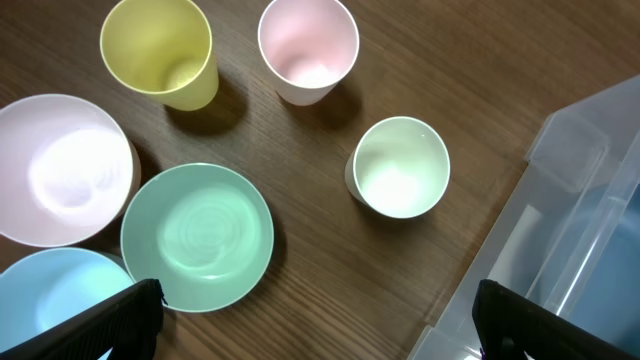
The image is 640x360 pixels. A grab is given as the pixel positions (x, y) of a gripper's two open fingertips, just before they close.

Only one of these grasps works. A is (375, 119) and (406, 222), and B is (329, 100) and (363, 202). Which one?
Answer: A

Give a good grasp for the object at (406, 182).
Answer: [[374, 119], [406, 222]]

